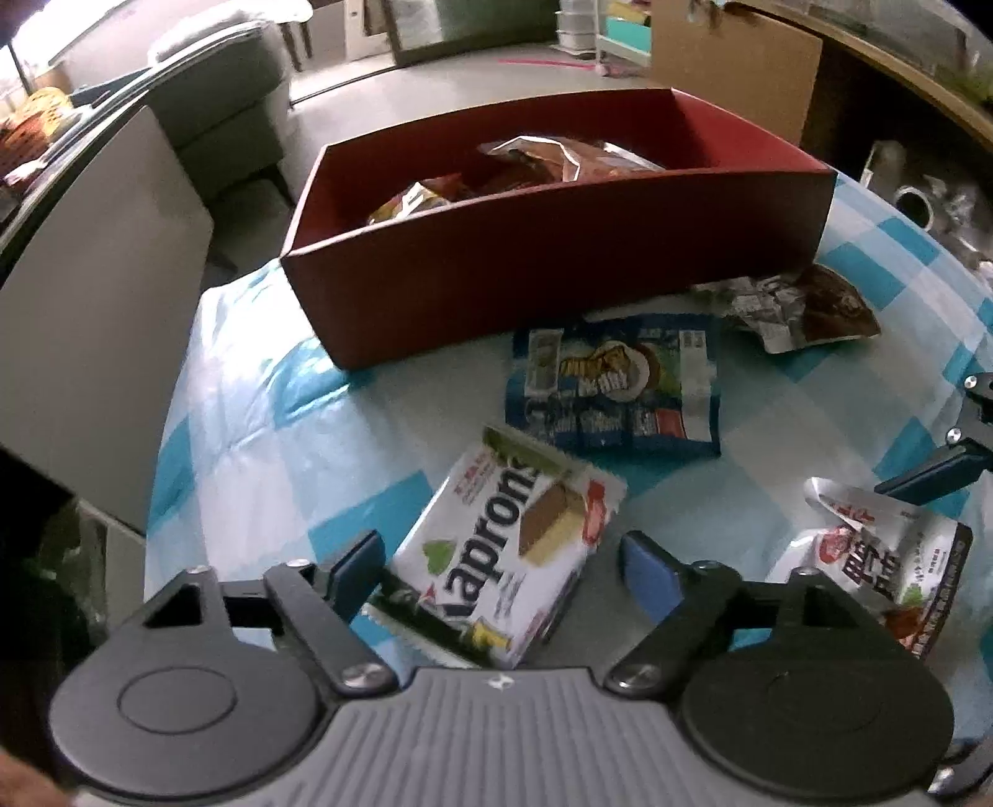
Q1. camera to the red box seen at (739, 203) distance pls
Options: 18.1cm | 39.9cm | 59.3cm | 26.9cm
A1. 18.1cm

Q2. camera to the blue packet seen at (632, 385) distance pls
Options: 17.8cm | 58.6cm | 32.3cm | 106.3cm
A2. 17.8cm

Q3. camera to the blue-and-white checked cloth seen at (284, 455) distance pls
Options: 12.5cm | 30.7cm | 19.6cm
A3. 19.6cm

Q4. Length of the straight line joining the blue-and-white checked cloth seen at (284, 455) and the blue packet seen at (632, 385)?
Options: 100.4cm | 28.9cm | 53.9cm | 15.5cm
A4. 15.5cm

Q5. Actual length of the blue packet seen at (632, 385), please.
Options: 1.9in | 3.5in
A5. 3.5in

